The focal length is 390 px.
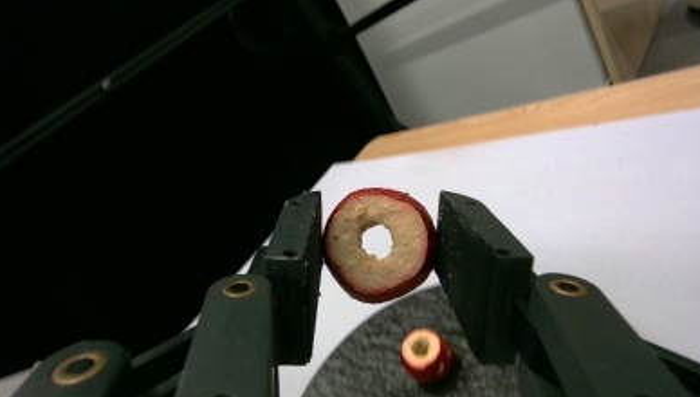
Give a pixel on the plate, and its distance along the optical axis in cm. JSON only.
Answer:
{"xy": [363, 381], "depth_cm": 26.3}

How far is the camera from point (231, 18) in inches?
55.21

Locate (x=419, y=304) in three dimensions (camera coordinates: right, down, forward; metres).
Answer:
(0.049, 0.075, 0.277)

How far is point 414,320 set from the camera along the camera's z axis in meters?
0.273

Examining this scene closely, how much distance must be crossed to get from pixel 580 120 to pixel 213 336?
42.1 centimetres

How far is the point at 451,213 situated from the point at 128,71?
1.365m

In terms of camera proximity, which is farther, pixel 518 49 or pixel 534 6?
pixel 518 49

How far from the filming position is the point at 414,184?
17.86 inches

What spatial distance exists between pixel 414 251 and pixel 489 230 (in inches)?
1.09

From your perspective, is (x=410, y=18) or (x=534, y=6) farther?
(x=410, y=18)

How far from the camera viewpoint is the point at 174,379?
0.061 m

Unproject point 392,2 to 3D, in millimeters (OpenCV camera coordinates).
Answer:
(134, -616, 1232)

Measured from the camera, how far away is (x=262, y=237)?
1509 millimetres

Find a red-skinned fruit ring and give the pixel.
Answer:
(377,244)

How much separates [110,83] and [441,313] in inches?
49.78

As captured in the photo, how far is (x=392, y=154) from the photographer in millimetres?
603

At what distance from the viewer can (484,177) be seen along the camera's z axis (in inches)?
15.09

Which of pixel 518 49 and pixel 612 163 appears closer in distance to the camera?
pixel 612 163

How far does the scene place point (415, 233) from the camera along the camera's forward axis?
10.8cm
